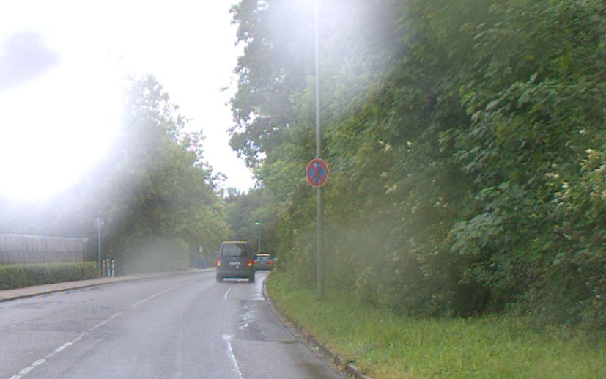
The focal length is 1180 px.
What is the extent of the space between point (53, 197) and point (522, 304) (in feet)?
196

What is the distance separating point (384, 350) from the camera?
14.6 m

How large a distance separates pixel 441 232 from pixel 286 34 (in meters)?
33.0

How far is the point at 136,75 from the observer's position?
2903 inches

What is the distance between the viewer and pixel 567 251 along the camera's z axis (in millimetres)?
15247

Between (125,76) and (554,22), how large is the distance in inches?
2479

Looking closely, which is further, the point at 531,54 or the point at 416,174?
the point at 416,174

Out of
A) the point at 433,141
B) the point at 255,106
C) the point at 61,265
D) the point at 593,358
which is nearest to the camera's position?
the point at 593,358

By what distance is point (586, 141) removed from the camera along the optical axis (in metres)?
14.1

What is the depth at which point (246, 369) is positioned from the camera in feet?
47.9

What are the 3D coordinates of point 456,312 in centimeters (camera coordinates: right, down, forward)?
(242, 186, 1887)

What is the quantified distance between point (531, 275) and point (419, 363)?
17.1ft

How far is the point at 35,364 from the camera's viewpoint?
1490cm

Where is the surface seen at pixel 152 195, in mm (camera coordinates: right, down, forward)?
(-9561, 333, 74551)

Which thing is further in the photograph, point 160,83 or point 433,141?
point 160,83

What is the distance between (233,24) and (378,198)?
110ft

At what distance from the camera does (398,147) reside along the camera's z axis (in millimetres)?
20392

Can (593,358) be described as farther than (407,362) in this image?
No

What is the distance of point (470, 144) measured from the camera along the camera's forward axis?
1770 cm

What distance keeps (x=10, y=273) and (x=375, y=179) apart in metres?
28.3

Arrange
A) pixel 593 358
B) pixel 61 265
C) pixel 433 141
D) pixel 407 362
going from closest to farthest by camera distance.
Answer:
pixel 593 358, pixel 407 362, pixel 433 141, pixel 61 265

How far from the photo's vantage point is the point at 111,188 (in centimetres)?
7157

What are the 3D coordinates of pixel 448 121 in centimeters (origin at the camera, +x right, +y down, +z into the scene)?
(228, -102, 1890)
